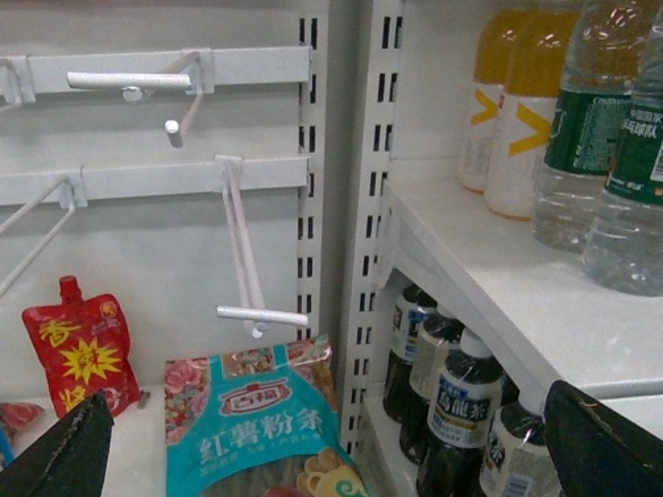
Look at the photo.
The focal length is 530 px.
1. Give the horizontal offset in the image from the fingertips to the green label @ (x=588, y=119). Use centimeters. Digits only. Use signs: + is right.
20.7
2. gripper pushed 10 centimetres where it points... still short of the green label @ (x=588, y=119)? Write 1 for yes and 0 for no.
1
